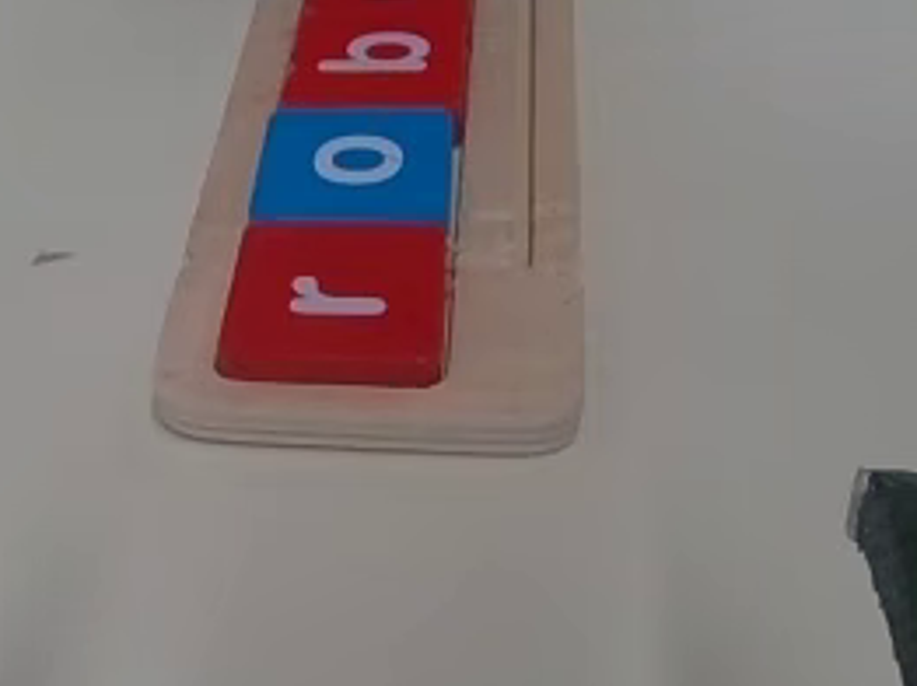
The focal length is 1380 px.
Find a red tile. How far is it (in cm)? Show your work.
Pixel: (334, 302)
Edges: (229, 306), (446, 306)
Size in the image = 446 - 229 = 217 px
Actual size: about 3.1 cm
Depth = focal length * actual size / size in the image = 1380 * 3.1 / 217 = 19.7 cm
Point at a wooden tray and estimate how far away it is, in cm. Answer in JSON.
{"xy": [512, 386], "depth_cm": 19.0}
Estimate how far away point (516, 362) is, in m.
0.19
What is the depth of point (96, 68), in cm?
25.4
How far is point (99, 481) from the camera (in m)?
0.18
